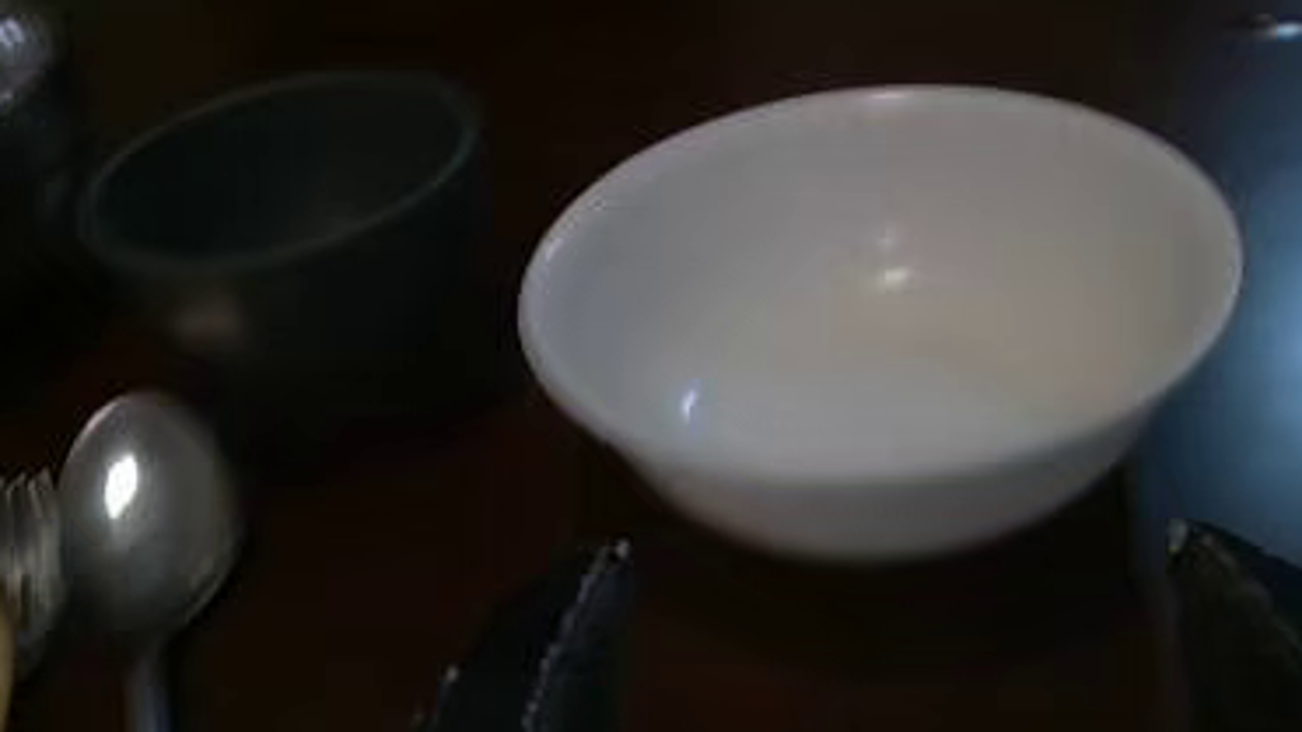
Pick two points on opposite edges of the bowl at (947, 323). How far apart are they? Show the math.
Physical size ≈ 14.0 cm
Opposite edges: (519, 323), (1223, 323)
Size in the image = 1223 - 519 = 704 px
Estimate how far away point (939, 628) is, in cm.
29.9
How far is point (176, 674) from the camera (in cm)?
30.7
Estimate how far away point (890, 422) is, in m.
0.344
